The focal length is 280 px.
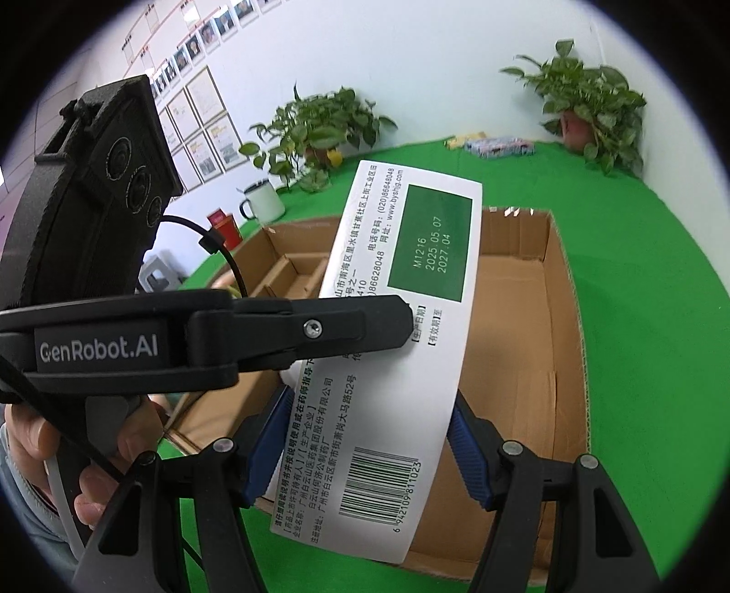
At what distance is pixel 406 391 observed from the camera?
0.338ft

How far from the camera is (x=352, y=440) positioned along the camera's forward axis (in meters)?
0.10

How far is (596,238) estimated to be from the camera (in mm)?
316

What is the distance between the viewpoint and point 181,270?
2.38 meters

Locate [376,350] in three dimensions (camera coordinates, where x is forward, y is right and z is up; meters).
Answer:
(0.097, 0.003, -0.012)

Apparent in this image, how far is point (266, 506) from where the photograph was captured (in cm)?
15.6

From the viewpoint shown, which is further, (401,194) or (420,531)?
(420,531)

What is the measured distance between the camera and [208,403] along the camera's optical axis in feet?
0.78

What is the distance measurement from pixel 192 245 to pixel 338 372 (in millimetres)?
2454

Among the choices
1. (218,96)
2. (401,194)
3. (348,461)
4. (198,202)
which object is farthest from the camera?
(198,202)

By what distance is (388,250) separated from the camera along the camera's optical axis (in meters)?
0.12

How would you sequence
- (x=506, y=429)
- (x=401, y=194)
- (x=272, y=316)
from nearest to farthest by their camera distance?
(x=272, y=316)
(x=401, y=194)
(x=506, y=429)

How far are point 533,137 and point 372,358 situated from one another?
1.06 meters

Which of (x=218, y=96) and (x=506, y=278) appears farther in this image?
(x=218, y=96)

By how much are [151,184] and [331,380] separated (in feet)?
0.38

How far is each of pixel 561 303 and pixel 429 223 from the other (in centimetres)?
17.7

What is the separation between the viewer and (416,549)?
0.15 metres

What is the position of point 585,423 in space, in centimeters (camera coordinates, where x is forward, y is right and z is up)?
(11.9, 12.8, -6.3)

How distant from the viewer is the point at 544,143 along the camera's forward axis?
674 millimetres

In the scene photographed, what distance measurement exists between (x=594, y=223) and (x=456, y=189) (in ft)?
1.37

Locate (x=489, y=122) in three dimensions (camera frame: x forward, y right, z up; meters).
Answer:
(0.746, 0.429, 0.679)

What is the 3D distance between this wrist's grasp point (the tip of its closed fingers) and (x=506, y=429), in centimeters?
14.0

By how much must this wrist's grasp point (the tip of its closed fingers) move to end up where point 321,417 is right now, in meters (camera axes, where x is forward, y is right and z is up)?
(-0.026, -0.019, -0.003)

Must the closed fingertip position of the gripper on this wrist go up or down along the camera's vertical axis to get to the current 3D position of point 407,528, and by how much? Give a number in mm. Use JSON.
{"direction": "down", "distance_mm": 50}

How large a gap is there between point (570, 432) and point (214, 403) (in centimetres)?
30.1

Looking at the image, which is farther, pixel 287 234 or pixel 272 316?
pixel 287 234

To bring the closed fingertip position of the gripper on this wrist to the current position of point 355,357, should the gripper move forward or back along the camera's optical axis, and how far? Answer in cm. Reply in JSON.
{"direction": "back", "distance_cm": 2.2}
